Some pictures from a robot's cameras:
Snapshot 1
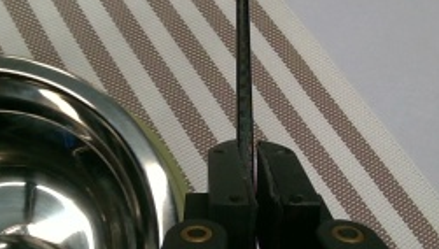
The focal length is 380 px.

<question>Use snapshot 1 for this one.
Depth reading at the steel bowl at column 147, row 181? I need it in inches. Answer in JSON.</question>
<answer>{"value_in": 4.9}</answer>
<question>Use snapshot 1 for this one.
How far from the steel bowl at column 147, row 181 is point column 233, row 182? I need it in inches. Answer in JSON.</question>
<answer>{"value_in": 1.9}</answer>
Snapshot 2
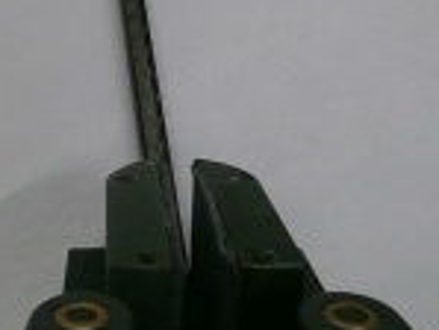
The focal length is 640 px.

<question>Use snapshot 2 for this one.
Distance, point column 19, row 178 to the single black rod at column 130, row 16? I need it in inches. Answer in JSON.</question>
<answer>{"value_in": 1.6}</answer>
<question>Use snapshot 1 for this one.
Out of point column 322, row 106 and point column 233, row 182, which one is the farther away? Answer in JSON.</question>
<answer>{"value": "point column 322, row 106"}</answer>
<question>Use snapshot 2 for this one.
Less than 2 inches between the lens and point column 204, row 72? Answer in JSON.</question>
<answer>{"value": false}</answer>
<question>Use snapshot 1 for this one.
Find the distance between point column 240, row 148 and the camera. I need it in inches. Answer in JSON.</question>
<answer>{"value_in": 4.1}</answer>
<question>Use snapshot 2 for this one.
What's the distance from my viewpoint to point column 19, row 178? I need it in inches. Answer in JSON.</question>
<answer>{"value_in": 4.4}</answer>
